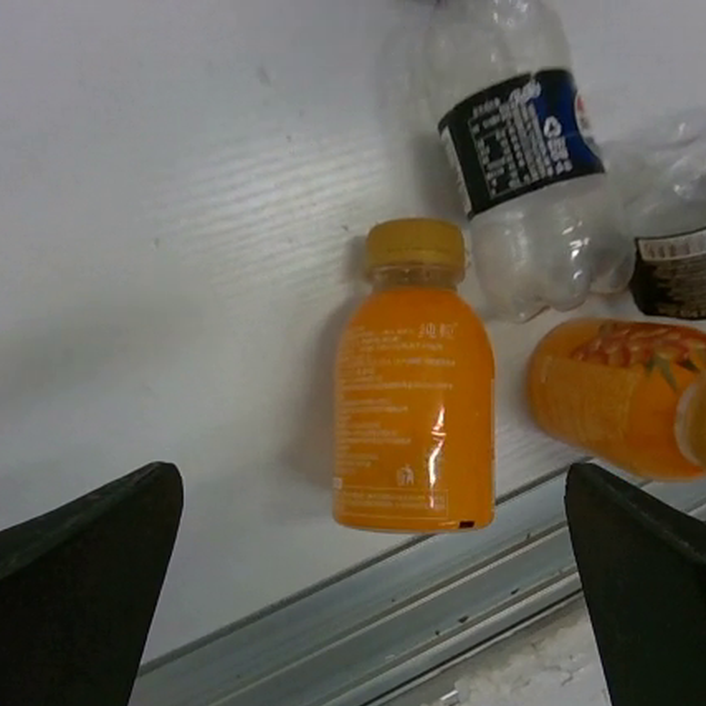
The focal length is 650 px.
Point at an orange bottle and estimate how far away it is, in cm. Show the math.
Pixel: (415, 362)
Edges: (414, 219), (414, 531)
Size in pixels = 531 - 219 = 312 px
Actual size ≈ 11.6 cm
Distance = focal length · actual size / size in pixels = 650 · 11.6 / 312 = 24.2 cm
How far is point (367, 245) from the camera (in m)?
0.25
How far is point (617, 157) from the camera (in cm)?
27.5
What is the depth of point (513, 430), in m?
0.31
